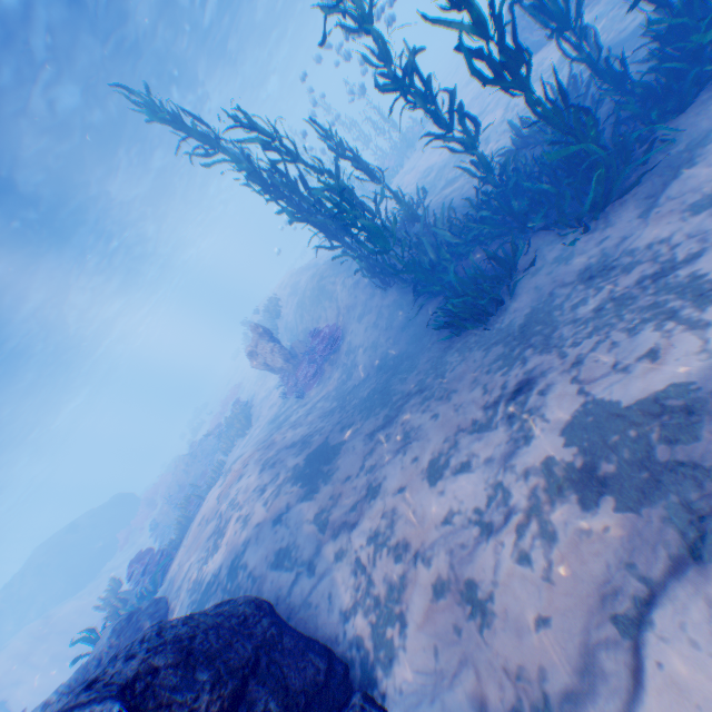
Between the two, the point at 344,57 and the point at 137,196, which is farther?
the point at 137,196

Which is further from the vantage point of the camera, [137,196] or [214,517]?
[137,196]

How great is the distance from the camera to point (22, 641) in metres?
18.7

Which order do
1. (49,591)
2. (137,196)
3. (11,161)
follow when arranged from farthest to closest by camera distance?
(49,591) → (137,196) → (11,161)

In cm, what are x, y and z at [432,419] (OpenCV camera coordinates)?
(115, 97, 539)

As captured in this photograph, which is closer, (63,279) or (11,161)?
(11,161)

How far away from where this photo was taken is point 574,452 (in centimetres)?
317

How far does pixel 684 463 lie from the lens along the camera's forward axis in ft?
8.02

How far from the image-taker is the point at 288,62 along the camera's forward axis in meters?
37.8

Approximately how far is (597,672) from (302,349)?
44.7 feet

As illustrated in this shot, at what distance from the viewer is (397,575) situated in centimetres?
404

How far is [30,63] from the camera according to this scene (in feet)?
35.9

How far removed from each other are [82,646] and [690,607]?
88.4ft

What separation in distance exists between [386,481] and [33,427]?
42.6 m

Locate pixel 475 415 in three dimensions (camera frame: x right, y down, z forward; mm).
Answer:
(1575, 784, 4688)

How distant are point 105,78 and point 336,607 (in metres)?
19.9

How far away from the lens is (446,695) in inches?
117

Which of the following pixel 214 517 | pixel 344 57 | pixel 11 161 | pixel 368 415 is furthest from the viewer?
pixel 344 57

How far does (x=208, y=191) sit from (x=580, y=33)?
1632 inches

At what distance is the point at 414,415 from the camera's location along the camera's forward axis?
5883 millimetres

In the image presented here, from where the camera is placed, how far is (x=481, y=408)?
15.4ft

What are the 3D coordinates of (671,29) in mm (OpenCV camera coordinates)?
(4949, -5123, 5586)

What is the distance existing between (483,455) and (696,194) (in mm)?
4454
